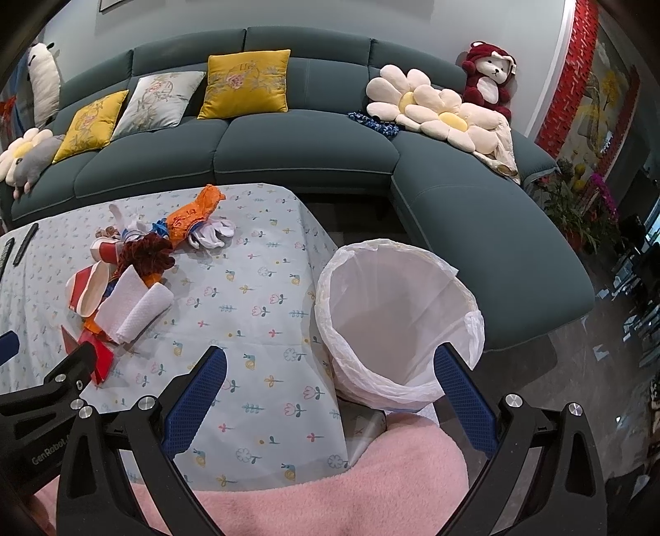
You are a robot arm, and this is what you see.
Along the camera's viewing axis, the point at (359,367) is 26.4 centimetres out.
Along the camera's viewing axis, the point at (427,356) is 42.3 centimetres out.
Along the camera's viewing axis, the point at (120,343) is 24.2 centimetres out.
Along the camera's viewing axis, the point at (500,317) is 49.5 centimetres out.
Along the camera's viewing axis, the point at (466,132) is 104.3 centimetres out.
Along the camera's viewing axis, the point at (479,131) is 99.8 centimetres out.
